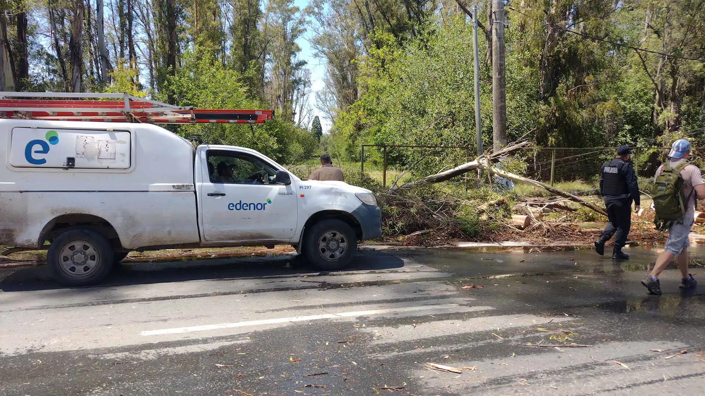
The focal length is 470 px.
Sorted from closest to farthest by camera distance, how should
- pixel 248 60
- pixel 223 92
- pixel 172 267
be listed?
pixel 172 267
pixel 223 92
pixel 248 60

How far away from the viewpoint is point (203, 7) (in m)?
39.0

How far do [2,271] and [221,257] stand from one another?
10.9 feet

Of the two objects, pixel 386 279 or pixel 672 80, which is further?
pixel 672 80

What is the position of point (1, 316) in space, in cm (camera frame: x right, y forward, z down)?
(-381, 507, 129)

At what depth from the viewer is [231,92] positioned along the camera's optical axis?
87.2ft

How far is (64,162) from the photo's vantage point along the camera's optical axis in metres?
6.27

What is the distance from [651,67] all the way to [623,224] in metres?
20.9

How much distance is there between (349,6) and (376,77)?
11.0 m

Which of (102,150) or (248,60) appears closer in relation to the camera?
(102,150)

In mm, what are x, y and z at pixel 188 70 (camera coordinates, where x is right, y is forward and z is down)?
(-9423, 26938, -7371)

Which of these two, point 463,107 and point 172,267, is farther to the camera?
point 463,107

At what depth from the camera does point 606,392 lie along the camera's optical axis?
11.1 feet

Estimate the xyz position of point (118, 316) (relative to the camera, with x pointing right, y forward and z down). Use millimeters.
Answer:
(-2542, 5086, 1292)

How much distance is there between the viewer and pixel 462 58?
22.3 meters

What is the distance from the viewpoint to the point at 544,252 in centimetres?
926

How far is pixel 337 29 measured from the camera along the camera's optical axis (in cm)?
4281

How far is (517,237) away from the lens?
10.4 meters

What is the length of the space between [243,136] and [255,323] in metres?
19.7

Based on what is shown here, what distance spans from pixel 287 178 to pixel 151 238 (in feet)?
6.98

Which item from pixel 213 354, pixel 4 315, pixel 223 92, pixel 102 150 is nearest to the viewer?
pixel 213 354

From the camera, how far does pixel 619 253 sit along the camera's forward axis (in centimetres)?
831

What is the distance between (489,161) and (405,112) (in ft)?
37.2
